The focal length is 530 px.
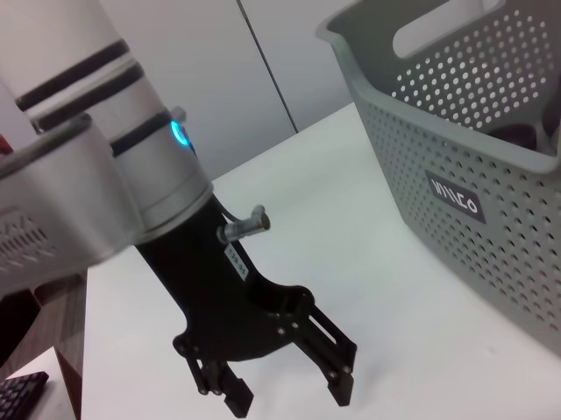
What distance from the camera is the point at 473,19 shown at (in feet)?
1.570

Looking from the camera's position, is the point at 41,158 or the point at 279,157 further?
the point at 279,157

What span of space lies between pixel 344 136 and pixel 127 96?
48.5 centimetres

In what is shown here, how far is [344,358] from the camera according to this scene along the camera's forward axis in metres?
0.334

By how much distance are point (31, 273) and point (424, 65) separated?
37.0 centimetres

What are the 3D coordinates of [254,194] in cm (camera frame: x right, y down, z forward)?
(-4.0, -2.3, 68.2)

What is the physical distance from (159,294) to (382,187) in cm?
26.7

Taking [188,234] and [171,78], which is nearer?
[188,234]

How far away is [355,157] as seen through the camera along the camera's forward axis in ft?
2.113

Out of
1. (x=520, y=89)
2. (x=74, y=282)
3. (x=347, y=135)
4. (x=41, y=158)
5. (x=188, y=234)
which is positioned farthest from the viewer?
(x=74, y=282)

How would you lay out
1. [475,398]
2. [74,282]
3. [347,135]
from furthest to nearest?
[74,282] → [347,135] → [475,398]

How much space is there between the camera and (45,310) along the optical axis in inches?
92.01

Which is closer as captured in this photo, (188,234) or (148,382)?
(188,234)

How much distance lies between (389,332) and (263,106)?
49.6 centimetres

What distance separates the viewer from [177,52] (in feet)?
2.457

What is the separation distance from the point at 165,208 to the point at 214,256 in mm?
41

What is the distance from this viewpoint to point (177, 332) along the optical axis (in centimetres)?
50.9

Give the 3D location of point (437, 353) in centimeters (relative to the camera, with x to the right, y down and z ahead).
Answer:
(10.4, 9.6, 36.5)

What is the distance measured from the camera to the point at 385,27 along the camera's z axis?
0.451 metres

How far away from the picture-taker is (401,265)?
452 millimetres

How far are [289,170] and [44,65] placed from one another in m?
0.476

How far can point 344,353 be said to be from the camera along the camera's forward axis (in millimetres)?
336

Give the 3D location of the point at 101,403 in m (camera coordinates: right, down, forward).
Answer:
(-0.163, 0.169, 0.472)
